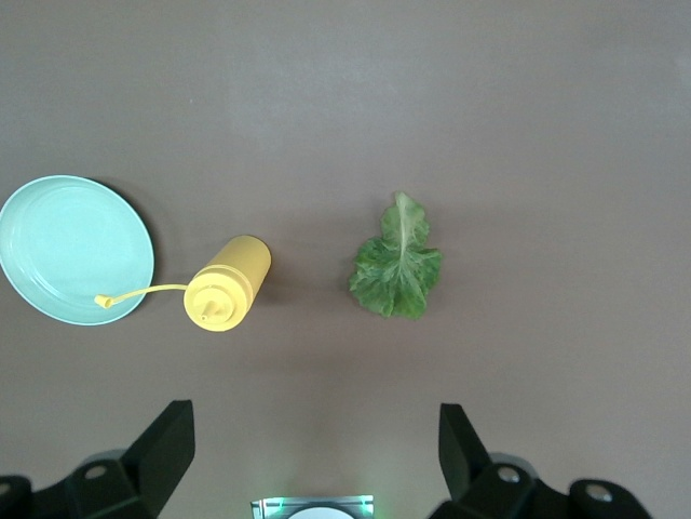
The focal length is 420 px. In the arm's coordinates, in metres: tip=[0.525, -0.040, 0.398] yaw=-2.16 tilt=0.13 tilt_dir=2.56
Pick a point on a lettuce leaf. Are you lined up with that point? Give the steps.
Lettuce leaf: at (396, 270)
Where the gripper would land: (336, 233)
Error right in the picture ≈ 0.078 m
Error up in the picture ≈ -0.049 m
Picture right, in the arm's axes = (cos(yaw), sin(yaw)) = (cos(-2.16), sin(-2.16)) = (-0.556, -0.831)
Picture up, in the arm's axes = (-sin(yaw), cos(yaw)) = (0.831, -0.556)
Move = error right · picture right + error up · picture up = 0.078 · (-0.556, -0.831) + (-0.049) · (0.831, -0.556) = (-0.084, -0.038) m
Goal = tip + move = (0.525, -0.040) + (-0.084, -0.038) = (0.441, -0.078) m
Length of the move = √((-0.084)² + (-0.038)²) = 0.092 m
Lined up (within 0.02 m)? 0.092 ≥ 0.02, so no
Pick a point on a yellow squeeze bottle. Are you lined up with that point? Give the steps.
Yellow squeeze bottle: at (221, 292)
Where the gripper would land: (336, 233)
Error right in the picture ≈ -0.106 m
Error up in the picture ≈ -0.024 m
Picture right, in the arm's axes = (cos(yaw), sin(yaw)) = (cos(-2.16), sin(-2.16)) = (-0.556, -0.831)
Picture up, in the arm's axes = (-sin(yaw), cos(yaw)) = (0.831, -0.556)
Move = error right · picture right + error up · picture up = -0.106 · (-0.556, -0.831) + (-0.024) · (0.831, -0.556) = (0.039, 0.101) m
Goal = tip + move = (0.525, -0.040) + (0.039, 0.101) = (0.564, 0.061) m
Length of the move = √(0.039² + 0.101²) = 0.108 m
Lined up (within 0.02 m)? 0.108 ≥ 0.02, so no
